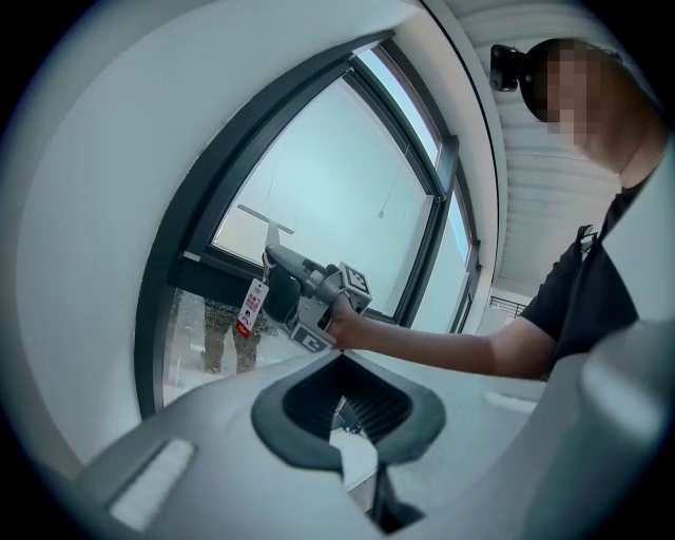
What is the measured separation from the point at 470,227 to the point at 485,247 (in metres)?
0.671

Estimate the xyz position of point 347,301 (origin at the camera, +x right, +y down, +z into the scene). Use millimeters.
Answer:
(12, 48, 243)

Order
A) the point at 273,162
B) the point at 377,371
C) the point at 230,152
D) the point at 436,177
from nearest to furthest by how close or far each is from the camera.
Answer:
the point at 377,371
the point at 230,152
the point at 273,162
the point at 436,177

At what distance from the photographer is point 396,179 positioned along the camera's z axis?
64.3cm

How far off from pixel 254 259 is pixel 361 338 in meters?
0.316

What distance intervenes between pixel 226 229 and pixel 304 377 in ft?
1.254

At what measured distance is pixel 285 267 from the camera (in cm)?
24.5

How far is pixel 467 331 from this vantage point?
2.479 m

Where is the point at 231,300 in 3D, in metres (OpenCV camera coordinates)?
(-0.232, 0.064, 0.298)

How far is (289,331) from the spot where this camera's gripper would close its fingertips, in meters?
0.144

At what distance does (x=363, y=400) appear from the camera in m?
0.081

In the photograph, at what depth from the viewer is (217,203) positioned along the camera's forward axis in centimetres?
23.9

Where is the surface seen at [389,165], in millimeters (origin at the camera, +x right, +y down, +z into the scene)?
(216, -458, 602)

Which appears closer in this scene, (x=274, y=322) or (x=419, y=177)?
(x=274, y=322)

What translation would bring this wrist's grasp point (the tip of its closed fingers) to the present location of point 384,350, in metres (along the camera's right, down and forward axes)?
(0.057, 0.065, 0.104)

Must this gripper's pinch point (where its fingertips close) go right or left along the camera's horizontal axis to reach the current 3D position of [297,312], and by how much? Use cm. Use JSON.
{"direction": "left", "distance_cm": 6.3}

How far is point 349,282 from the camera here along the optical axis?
0.857 feet

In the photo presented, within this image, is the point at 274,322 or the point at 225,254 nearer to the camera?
the point at 274,322

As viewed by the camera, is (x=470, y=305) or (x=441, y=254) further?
(x=470, y=305)

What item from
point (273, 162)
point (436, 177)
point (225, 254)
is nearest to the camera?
point (225, 254)

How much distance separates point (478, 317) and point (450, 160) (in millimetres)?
2979

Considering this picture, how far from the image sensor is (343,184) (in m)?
0.489

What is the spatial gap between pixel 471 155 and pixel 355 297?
1777 millimetres

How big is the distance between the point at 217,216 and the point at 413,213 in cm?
84.0

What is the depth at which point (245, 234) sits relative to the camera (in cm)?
34.9

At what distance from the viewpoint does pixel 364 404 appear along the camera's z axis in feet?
0.263

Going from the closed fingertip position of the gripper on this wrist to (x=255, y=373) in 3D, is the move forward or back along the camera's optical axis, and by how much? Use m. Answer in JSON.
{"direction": "back", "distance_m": 0.039}
